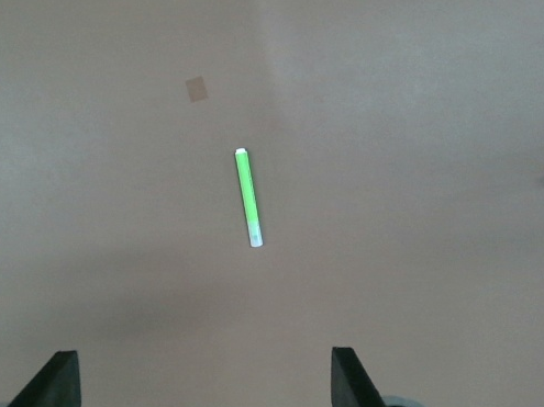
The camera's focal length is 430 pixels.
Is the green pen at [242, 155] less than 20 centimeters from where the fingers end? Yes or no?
no
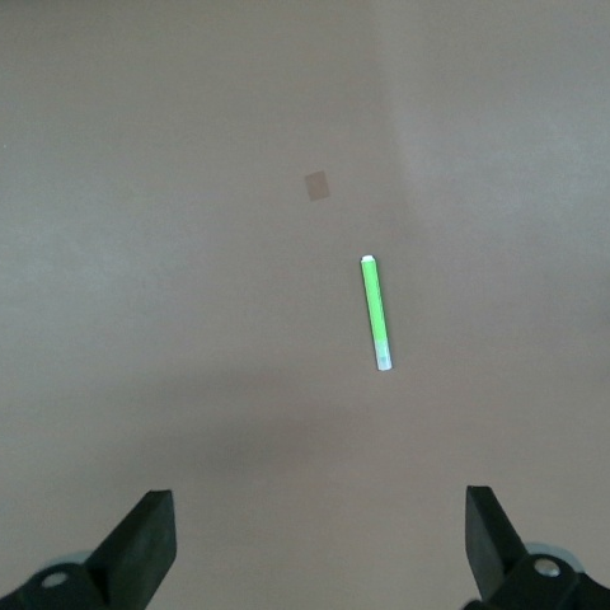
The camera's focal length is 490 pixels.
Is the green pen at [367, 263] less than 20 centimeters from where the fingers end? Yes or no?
no
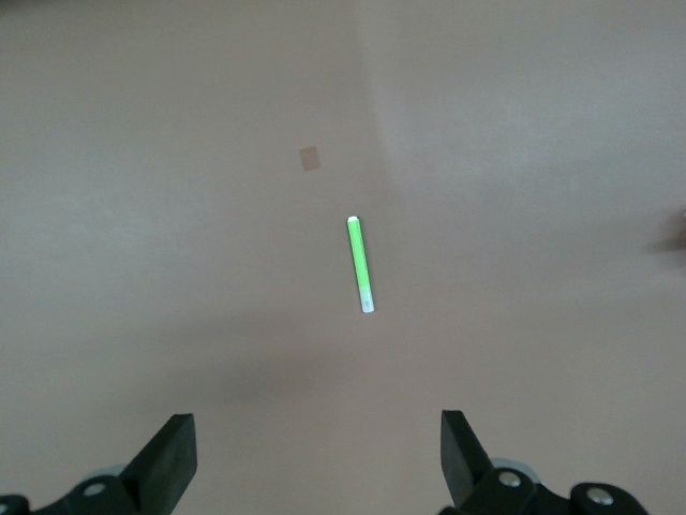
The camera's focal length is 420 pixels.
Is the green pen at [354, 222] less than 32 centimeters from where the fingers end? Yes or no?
no
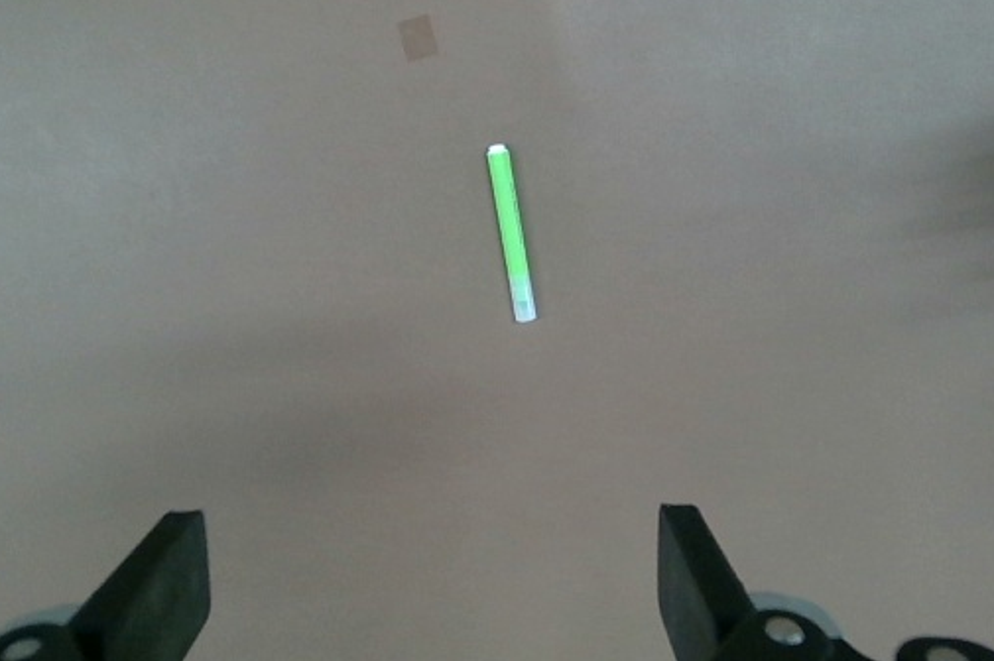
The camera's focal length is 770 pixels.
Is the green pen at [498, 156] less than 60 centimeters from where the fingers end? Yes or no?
yes
